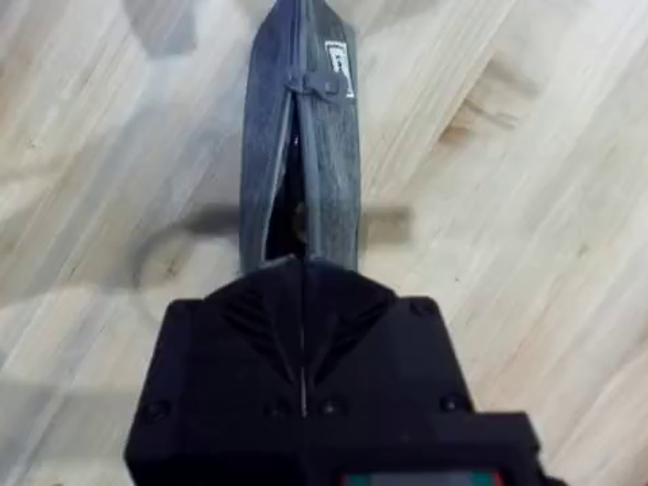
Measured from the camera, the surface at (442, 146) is 38.5 centimeters away.
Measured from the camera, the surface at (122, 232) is 37.7 centimeters away.
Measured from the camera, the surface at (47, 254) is 37.5 centimeters away.
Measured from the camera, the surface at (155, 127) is 37.0 centimeters away.
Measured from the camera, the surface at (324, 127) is 28.9 centimeters away.
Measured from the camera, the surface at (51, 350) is 38.4 centimeters away.
